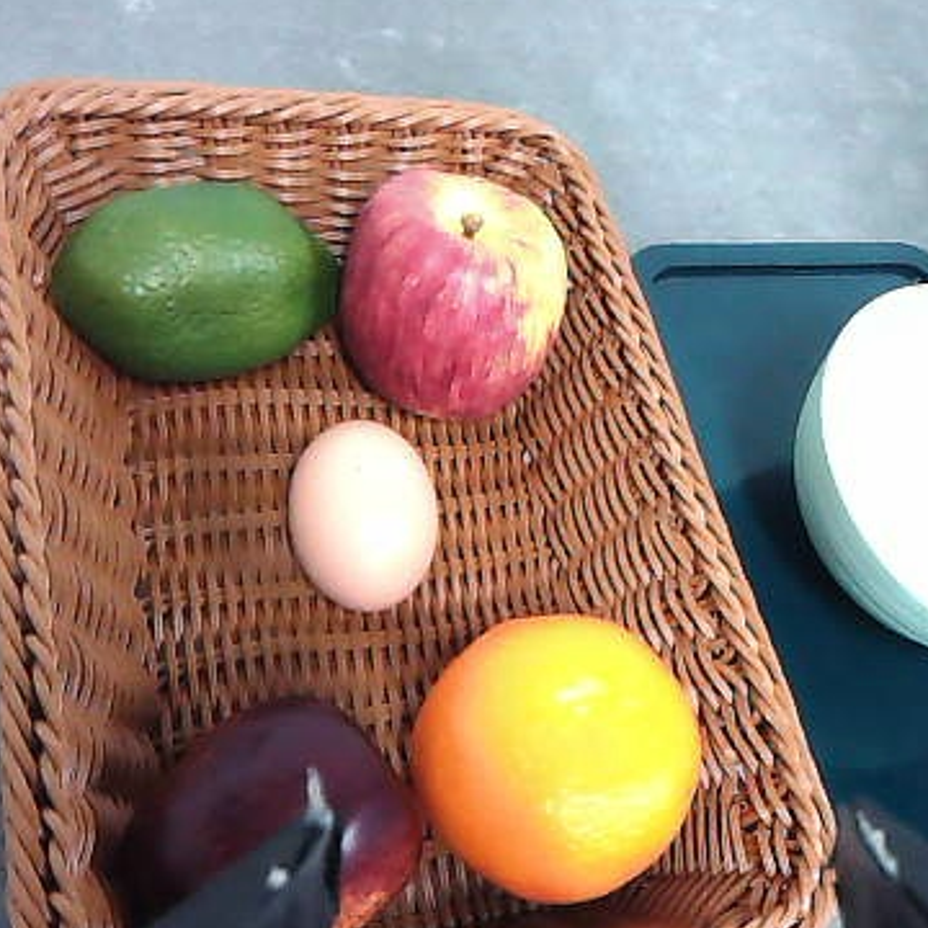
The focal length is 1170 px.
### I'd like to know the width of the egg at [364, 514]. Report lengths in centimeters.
It's about 4.3 cm across.

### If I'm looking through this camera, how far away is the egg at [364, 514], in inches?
Somewhere near 13.2 in.

